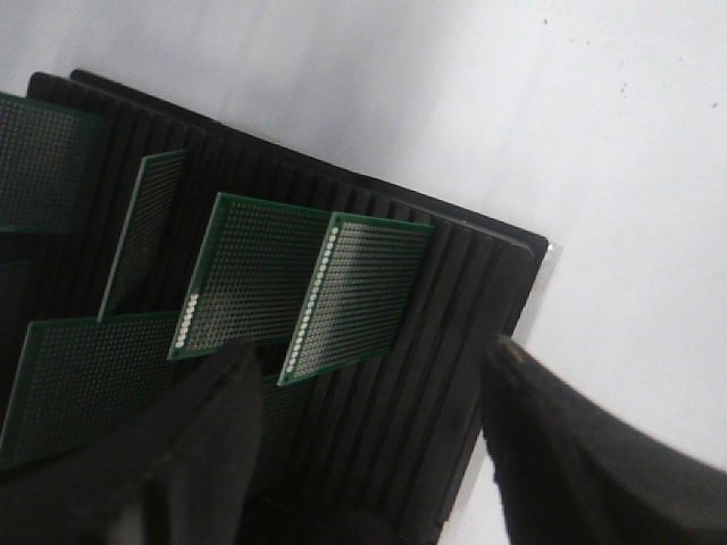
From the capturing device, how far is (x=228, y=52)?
288mm

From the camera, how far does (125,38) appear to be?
0.30 metres

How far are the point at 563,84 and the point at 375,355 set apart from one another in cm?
15.0

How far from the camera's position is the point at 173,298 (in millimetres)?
274

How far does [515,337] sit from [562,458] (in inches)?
7.53

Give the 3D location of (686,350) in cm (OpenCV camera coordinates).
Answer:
(14.1, 4.4, 24.8)

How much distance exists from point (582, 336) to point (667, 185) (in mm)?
76

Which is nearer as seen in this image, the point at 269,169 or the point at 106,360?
the point at 106,360

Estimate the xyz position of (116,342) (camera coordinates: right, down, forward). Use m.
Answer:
(-0.106, 0.040, 0.241)

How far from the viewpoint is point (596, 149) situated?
255 mm

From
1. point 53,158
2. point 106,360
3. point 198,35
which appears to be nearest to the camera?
point 106,360

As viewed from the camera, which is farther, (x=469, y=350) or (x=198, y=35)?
(x=198, y=35)

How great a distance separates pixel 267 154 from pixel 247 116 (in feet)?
0.10

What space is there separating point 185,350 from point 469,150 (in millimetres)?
154

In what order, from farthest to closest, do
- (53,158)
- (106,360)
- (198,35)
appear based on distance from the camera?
(198,35)
(53,158)
(106,360)

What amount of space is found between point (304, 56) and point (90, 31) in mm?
121

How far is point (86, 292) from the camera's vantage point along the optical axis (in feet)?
0.94

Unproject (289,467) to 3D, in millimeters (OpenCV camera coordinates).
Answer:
(-36, 103, 267)

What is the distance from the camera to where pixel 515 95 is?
0.26m

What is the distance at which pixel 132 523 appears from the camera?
0.06m

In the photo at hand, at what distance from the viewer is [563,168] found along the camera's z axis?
25.7cm

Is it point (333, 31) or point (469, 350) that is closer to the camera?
point (469, 350)

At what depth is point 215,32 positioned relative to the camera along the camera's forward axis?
0.29 meters
